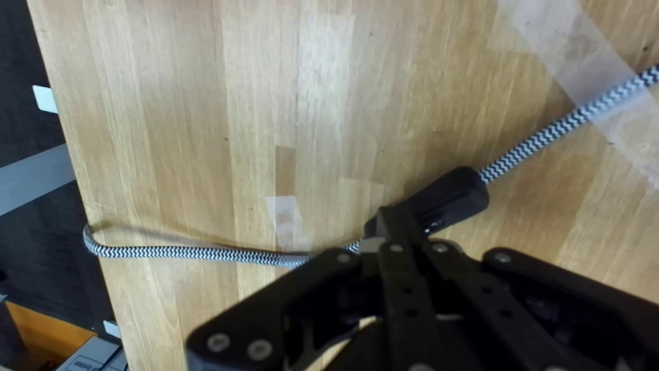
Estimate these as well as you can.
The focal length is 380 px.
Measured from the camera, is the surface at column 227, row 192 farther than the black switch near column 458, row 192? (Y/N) Y
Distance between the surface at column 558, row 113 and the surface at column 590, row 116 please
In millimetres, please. That's roughly 10 mm.
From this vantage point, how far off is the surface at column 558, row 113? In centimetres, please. Estimated at 14.6 cm.
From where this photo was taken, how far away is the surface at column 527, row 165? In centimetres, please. The depth is 15.8 cm.
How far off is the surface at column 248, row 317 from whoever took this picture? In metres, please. I'd estimate 0.093 m.
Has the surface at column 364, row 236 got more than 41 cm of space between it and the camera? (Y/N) N
